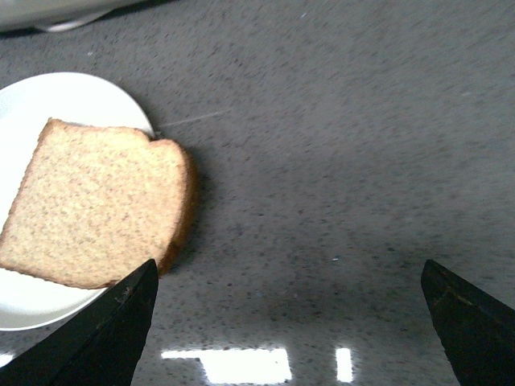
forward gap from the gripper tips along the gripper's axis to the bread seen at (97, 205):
10 cm
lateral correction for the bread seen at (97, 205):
left
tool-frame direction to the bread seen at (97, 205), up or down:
down
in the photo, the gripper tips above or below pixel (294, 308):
above
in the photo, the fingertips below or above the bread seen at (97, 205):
below
